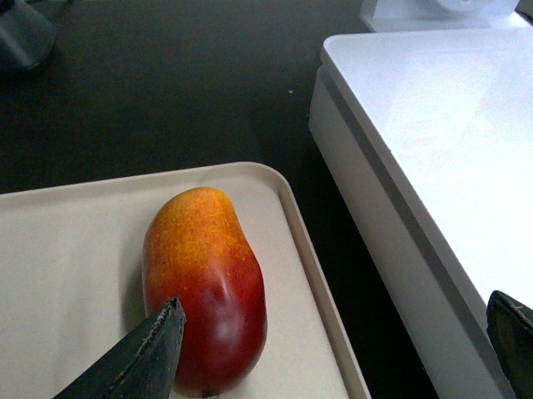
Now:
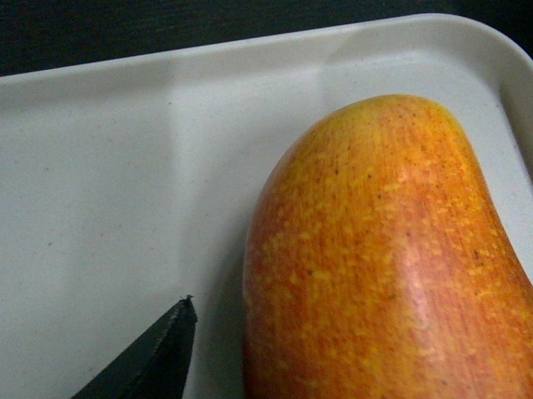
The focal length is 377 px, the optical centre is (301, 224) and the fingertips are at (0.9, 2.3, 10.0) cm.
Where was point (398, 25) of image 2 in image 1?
[227, 166]
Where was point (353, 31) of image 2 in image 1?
[207, 169]
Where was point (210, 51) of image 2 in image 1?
[142, 177]
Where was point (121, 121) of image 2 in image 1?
[96, 207]
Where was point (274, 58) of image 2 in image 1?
[172, 180]
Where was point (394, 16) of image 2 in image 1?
[226, 163]
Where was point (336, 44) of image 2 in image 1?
[201, 174]
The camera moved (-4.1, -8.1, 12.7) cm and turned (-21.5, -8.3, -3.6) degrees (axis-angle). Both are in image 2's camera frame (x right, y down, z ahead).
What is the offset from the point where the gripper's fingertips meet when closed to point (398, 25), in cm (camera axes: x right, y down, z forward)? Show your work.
Same point in image 1: (227, 166)
Lens distortion: small
With the camera's turn undone = (227, 166) rotated by (21.5, 8.3, 3.6) degrees = (286, 3)
Shift in x = 286 - 398 = -112 px
Pixels from centre = 286 - 301 = -15 px
Depth = (focal length × move right - pixels from centre × move ahead) / shift = (377 × (-4.1) - (-15) × 12.7) / (-112) = (-1545.7 - (-190.5)) / (-112) = -1355.2 / (-112) = 12.1 cm
Right of the camera = (x - centre x) × depth / focal length = (398 - 301) × 12.1 / 377 = 3.1 cm
Down from the camera = (y - centre y) × depth / focal length = (25 - 224) × 12.1 / 377 = -6.4 cm
From the fingertips = (right, down, depth) - fingertips = (3.1, -6.4, 12.1) - (0.9, 2.3, 10.0) = (2.2, -8.7, 2.1) cm
Between the fingers? no
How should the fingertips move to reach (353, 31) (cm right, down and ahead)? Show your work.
Same point in image 1: (207, 169)
Lens distortion: small
With the camera's turn undone = (207, 169) rotated by (21.5, 8.3, 3.6) degrees = (264, 7)
Shift in x = 264 - 353 = -89 px
Pixels from centre = 264 - 301 = -37 px
Depth = (focal length × move right - pixels from centre × move ahead) / shift = (377 × (-4.1) - (-37) × 12.7) / (-89) = (-1545.7 - (-469.9)) / (-89) = -1075.8 / (-89) = 12.1 cm
Right of the camera = (x - centre x) × depth / focal length = (353 - 301) × 12.1 / 377 = 1.7 cm
Down from the camera = (y - centre y) × depth / focal length = (31 - 224) × 12.1 / 377 = -6.2 cm
From the fingertips = (right, down, depth) - fingertips = (1.7, -6.2, 12.1) - (0.9, 2.3, 10.0) = (0.8, -8.5, 2.1) cm
Between the fingers? no
